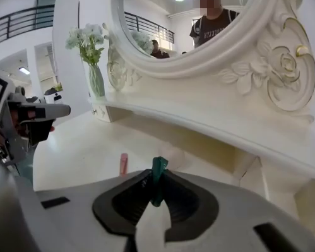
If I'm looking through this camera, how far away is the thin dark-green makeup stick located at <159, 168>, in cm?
around 10.1 cm
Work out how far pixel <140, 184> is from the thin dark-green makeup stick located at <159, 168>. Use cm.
around 2.9 cm
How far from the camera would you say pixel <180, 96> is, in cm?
around 23.8 cm
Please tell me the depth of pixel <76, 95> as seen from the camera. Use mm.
around 727 mm
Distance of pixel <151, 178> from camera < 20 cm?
yep
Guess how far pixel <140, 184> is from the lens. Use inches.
around 3.1 in
